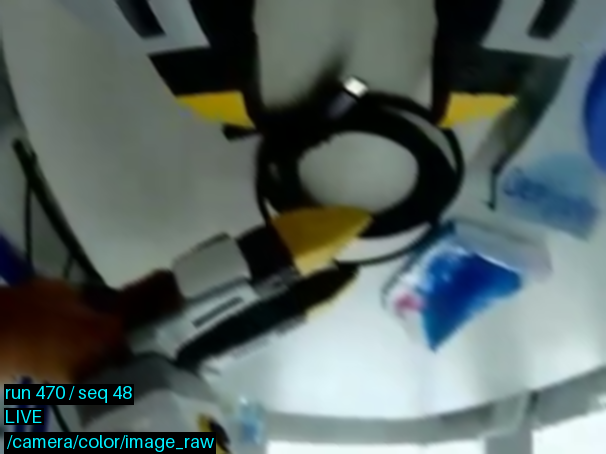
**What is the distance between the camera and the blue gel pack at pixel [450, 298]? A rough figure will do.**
9 inches

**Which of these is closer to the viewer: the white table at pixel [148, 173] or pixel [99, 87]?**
Pixel [99, 87]

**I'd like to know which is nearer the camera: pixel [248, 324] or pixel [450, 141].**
Pixel [450, 141]

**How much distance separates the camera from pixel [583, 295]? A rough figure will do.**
10 inches

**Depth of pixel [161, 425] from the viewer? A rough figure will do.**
4 inches

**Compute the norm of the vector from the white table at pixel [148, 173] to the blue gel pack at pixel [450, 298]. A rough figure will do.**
10 inches

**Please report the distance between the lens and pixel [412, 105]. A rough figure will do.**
5 inches

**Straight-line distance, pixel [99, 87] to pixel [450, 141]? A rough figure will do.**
7 inches

